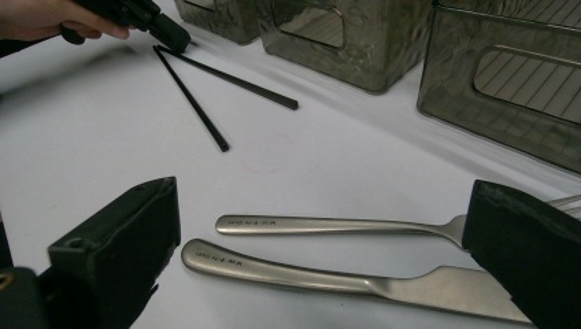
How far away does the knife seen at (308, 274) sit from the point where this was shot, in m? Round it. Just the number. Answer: 0.15
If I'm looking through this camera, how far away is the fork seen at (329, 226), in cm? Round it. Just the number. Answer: 17
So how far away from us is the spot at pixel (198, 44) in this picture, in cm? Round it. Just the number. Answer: 36
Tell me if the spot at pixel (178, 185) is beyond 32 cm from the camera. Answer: No.
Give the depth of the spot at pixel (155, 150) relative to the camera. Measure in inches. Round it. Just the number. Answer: 10
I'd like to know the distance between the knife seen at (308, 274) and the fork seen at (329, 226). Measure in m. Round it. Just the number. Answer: 0.03
